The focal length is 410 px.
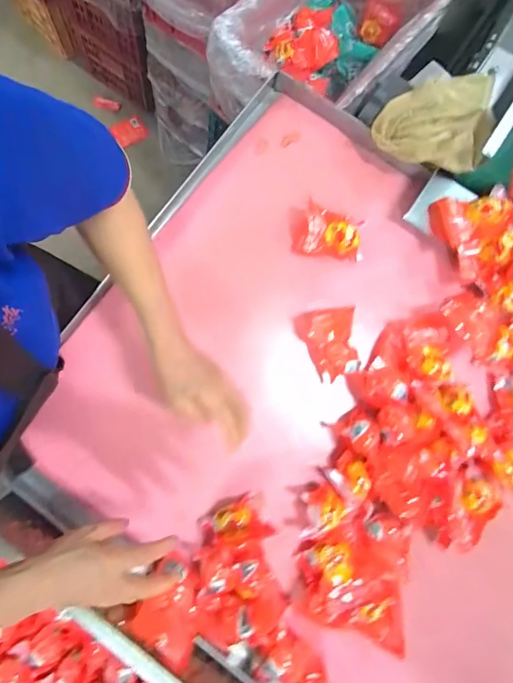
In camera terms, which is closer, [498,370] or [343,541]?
[343,541]

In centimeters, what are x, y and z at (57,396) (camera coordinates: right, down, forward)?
(-30.5, 8.1, 61.7)

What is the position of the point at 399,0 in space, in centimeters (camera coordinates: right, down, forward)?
(33.3, -79.6, 90.7)

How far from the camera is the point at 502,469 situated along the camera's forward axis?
694 millimetres

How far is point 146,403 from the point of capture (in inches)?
26.04

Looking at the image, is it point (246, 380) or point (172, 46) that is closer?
point (246, 380)

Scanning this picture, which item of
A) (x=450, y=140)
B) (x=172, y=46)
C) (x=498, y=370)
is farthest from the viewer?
(x=172, y=46)

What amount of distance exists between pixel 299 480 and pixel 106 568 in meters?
0.317

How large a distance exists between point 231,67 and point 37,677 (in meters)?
1.041

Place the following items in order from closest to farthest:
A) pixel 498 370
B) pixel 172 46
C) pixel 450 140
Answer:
pixel 450 140, pixel 498 370, pixel 172 46

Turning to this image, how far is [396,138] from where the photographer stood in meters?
0.692

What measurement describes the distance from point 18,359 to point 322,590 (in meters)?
0.557

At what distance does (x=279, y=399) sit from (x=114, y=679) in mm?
439

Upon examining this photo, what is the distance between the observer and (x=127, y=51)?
1181 mm

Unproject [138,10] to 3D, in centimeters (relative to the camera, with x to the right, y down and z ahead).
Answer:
(-31.8, -90.1, 97.6)

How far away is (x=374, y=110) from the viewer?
692 millimetres

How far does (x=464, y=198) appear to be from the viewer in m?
0.726

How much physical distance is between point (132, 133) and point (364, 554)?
1512mm

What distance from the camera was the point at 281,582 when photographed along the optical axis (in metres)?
0.683

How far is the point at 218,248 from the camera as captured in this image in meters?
0.691

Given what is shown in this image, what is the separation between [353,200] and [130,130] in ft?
3.785

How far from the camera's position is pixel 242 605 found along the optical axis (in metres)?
0.639

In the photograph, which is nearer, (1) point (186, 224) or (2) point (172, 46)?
(1) point (186, 224)
